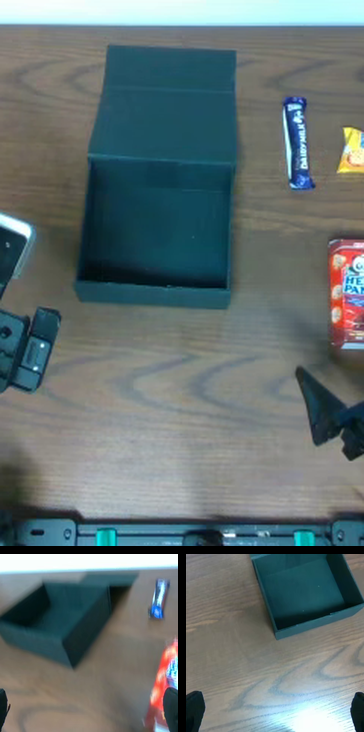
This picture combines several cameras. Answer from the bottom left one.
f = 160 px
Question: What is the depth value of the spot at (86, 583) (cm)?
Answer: about 37.8 cm

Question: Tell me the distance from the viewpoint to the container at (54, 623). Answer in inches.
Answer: about 16.5 in

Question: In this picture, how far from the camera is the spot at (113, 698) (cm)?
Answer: about 24.8 cm

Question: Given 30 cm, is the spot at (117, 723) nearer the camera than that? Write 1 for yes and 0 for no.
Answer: 1

